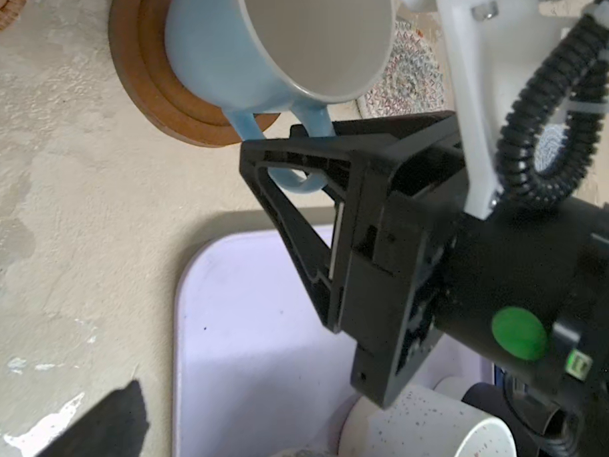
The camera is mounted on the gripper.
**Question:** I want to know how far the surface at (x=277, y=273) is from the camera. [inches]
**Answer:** The surface at (x=277, y=273) has a depth from the camera of 12 inches.

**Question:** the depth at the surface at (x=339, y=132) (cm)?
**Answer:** The estimated depth of the surface at (x=339, y=132) from the camera is 19 centimeters.

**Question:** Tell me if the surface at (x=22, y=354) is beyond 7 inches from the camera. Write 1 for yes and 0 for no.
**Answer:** 1

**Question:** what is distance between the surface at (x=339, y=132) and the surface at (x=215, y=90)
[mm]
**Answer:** The direct distance between the surface at (x=339, y=132) and the surface at (x=215, y=90) works out to 59 millimeters.

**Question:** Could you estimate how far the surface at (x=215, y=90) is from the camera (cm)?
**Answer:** The surface at (x=215, y=90) has a depth from the camera of 20 centimeters.

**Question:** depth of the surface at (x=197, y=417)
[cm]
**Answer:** The camera is separated from the surface at (x=197, y=417) by 28 centimeters.

